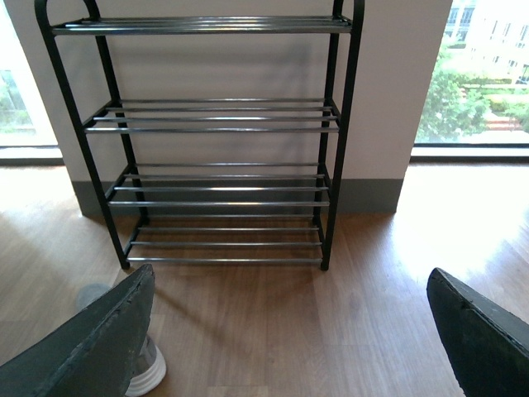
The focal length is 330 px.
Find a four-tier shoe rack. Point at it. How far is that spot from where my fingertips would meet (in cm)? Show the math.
Where the fingertips would meet: pixel (290, 276), depth: about 10.0 cm
Four-tier shoe rack: pixel (273, 219), depth: about 96.3 cm
Ahead = object depth - fingertip depth = 96.3 - 10.0 = 86.3 cm
Right of the fingertips: about 1.7 cm
Down from the fingertips: about 2.8 cm
Distance = sqrt(ahead^2 + right^2 + down^2) = sqrt(86.3^2 + 1.7^2 + 2.8^2) = 86.4 cm
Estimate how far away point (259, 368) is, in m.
0.59
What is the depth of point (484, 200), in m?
1.05
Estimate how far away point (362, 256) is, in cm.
82.9
